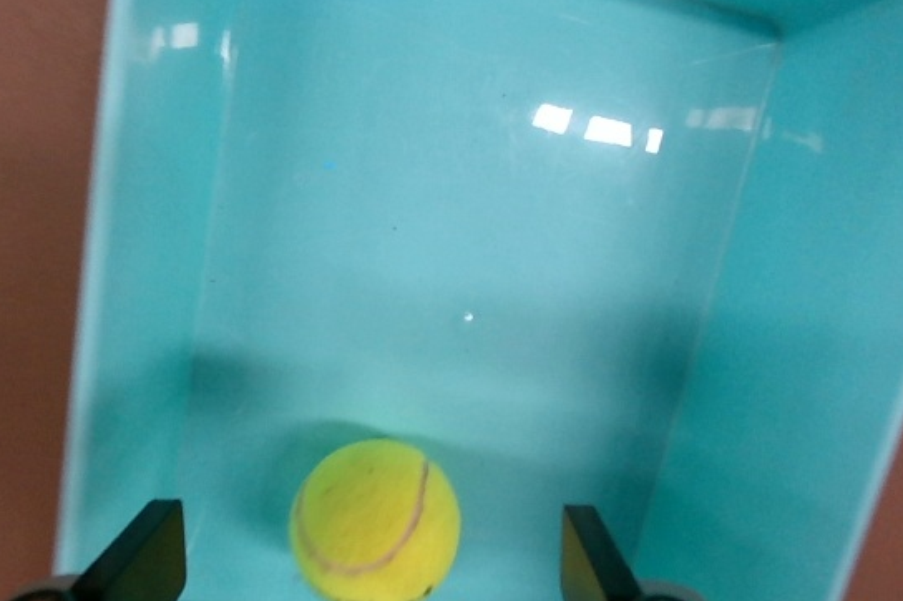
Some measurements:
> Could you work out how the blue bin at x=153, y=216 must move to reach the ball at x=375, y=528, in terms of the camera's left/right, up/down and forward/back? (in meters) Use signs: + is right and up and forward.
(0.063, -0.104, 0.033)
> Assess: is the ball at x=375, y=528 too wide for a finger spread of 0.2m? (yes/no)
No.
